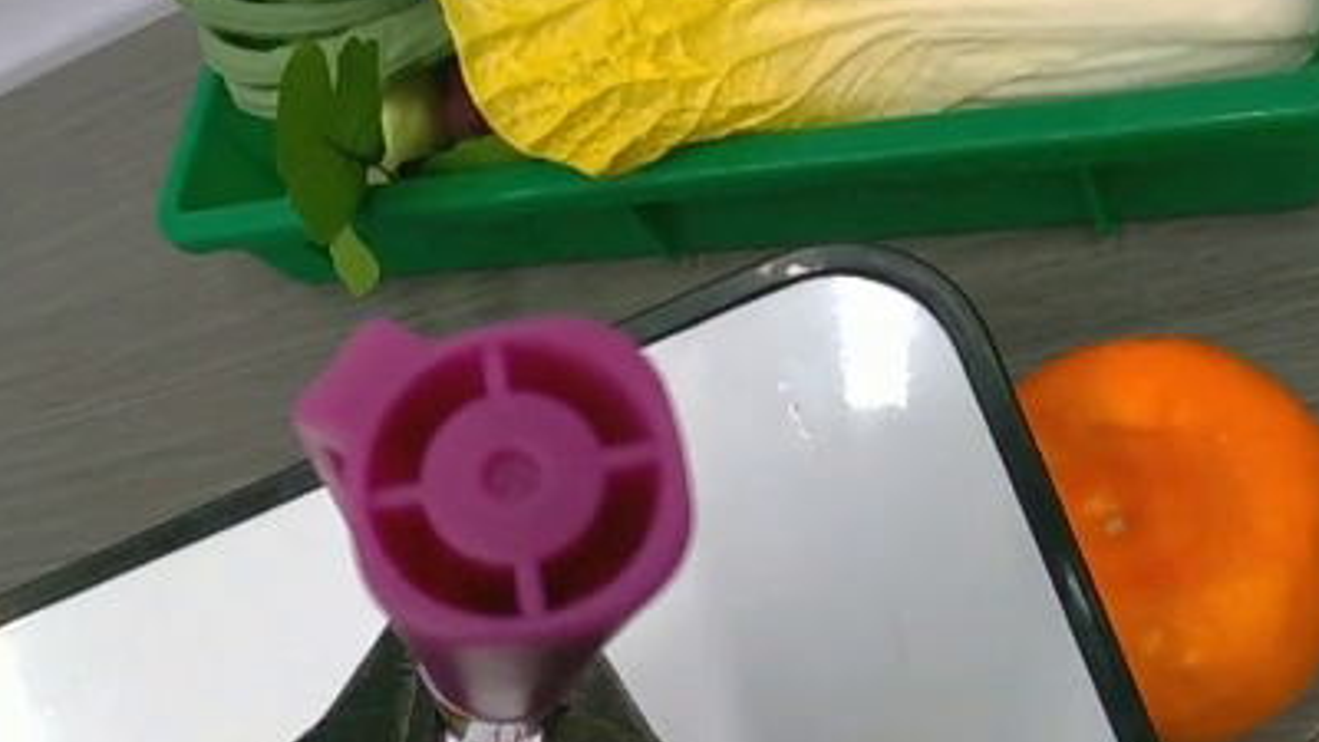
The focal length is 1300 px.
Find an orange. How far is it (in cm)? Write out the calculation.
Location: (1208, 489)
Opposite edges: (1146, 341), (1294, 701)
Size in the image = √((1294 - 1146)² + (701 - 341)²) = 389 px
True size ≈ 7.6 cm
Distance from the camera = focal length · true size / size in the image = 1300 · 7.6 / 389 = 25.4 cm
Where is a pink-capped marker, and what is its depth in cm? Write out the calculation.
Location: (502, 469)
Opposite edges: (370, 585), (669, 403)
Size in the image = √((669 - 370)² + (585 - 403)²) = 350 px
True size ≈ 1.6 cm
Distance from the camera = focal length · true size / size in the image = 1300 · 1.6 / 350 = 5.9 cm
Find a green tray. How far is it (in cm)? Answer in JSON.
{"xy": [1228, 143], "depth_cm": 27.0}
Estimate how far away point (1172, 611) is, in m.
0.245
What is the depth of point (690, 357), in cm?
21.6
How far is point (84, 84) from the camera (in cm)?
64.0
